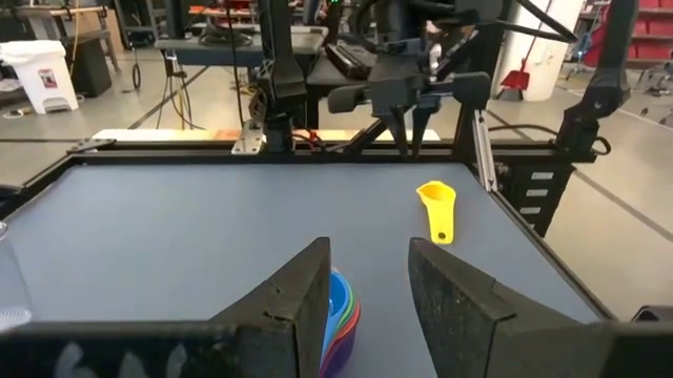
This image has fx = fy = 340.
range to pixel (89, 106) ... 3.4 m.
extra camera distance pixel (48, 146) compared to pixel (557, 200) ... 1.9 m.
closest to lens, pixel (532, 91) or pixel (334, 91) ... Pixel (334, 91).
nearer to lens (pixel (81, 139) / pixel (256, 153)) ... Pixel (256, 153).
